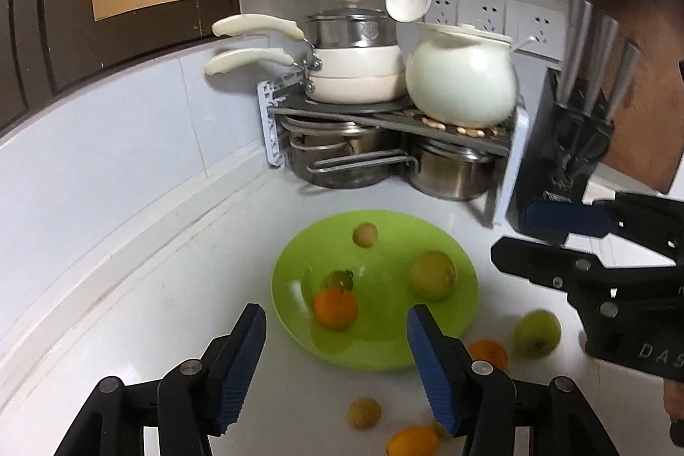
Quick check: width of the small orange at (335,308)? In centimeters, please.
about 3.8 centimeters

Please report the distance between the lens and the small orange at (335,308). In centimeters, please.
about 26.0 centimeters

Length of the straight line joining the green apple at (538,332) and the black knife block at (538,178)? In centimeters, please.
about 21.5 centimeters

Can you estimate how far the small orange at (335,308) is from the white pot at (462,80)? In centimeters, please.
about 28.1 centimeters

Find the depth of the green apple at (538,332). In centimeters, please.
about 21.5 centimeters

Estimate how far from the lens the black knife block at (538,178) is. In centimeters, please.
about 32.7 centimeters

